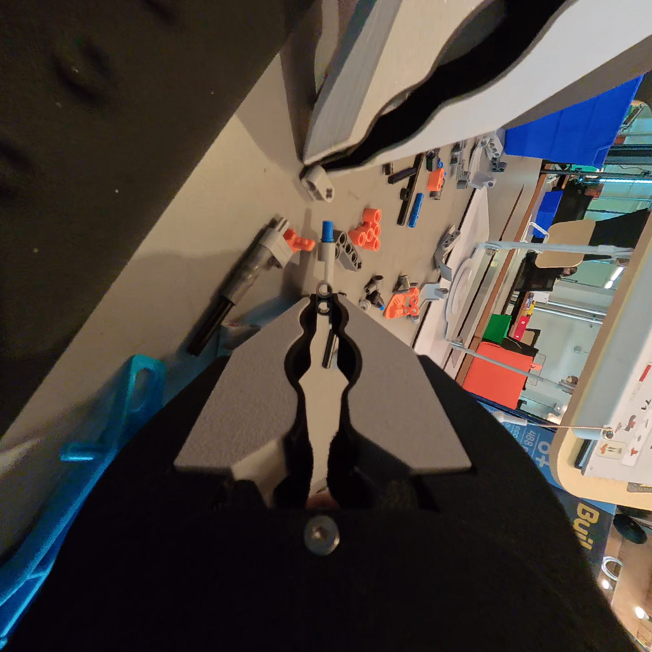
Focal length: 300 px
Taking depth into account, what's the distance between the spot at <365, 34> and the spot at <280, 473>?
(A) 17.2 cm
(B) 11.3 cm
(C) 7.4 cm
(D) 4.8 cm
Answer:
(B) 11.3 cm
Taking depth into account, what's the distance between the spot at <200, 102> and the spot at <338, 398>?
(A) 9.3 cm
(B) 4.7 cm
(C) 18.6 cm
Answer:
(C) 18.6 cm
Taking depth into account, what's the distance between the spot at <602, 423> and the spot at <73, 371>?
(A) 96.8 cm
(B) 60.2 cm
(C) 23.3 cm
(D) 37.5 cm
Answer:
(D) 37.5 cm
Give me the range from the camera to the spot at <365, 34>.
(A) 7.9 cm
(B) 1.9 cm
(C) 3.8 cm
(D) 16.1 cm
Answer:
(A) 7.9 cm
Distance of the spot at <280, 473> from the lens?
(A) 7.2 cm
(B) 3.6 cm
(C) 14.3 cm
(D) 1.8 cm
Answer:
(A) 7.2 cm
Given 3 cm, is the spot at <282, 428> nearer the camera than that?
(A) No
(B) Yes
Answer:
(A) No
